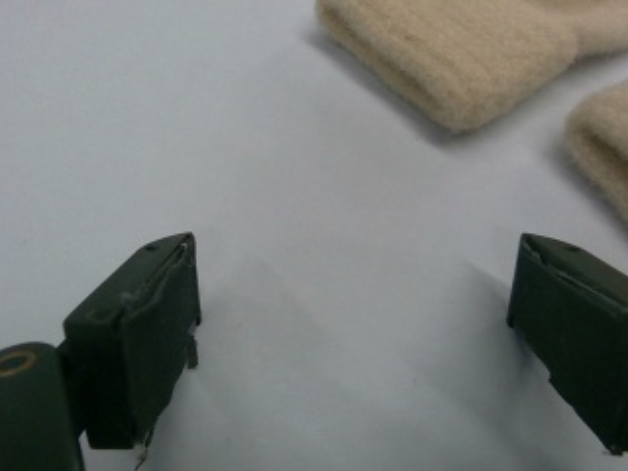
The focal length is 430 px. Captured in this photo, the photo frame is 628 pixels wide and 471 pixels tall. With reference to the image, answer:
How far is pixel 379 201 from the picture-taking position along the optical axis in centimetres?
11.9

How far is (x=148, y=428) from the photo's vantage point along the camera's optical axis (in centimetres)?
6.6

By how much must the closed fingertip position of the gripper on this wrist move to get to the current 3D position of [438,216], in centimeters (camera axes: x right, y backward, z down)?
(2.4, -0.5, -1.2)

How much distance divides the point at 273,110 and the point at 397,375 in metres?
0.088

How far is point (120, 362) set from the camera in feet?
0.198

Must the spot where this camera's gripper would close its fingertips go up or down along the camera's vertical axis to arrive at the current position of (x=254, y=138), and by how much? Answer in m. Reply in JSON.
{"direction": "up", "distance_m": 0.036}

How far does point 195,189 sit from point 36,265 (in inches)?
1.78

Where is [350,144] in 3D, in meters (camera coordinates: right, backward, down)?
(0.011, -0.130, -0.028)

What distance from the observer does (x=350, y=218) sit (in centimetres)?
11.7

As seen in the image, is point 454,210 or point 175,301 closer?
point 175,301

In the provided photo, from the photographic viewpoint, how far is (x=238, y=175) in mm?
124

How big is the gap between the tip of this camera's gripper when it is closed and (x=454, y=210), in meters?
0.032

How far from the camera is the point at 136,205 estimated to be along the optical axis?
120mm

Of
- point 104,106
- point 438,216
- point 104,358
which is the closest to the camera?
point 104,358

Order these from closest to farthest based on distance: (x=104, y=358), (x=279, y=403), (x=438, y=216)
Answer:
(x=104, y=358) < (x=279, y=403) < (x=438, y=216)

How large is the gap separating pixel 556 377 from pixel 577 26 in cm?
11.6

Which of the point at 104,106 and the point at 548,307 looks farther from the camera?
the point at 104,106

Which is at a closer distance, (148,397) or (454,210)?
(148,397)

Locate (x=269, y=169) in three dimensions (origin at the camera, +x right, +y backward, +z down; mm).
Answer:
(-13, -125, -19)

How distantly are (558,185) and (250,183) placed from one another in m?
0.089

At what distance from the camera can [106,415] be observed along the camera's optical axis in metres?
0.063

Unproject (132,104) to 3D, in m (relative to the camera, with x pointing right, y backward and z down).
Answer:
(-0.059, -0.139, -0.043)

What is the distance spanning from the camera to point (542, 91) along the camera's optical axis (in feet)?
0.462

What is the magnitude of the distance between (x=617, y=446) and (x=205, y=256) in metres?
0.092

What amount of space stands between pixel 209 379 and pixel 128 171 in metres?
0.067

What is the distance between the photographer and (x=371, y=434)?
0.090m

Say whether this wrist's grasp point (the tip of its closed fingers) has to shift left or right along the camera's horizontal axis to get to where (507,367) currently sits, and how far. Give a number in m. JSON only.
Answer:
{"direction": "right", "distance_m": 0.034}
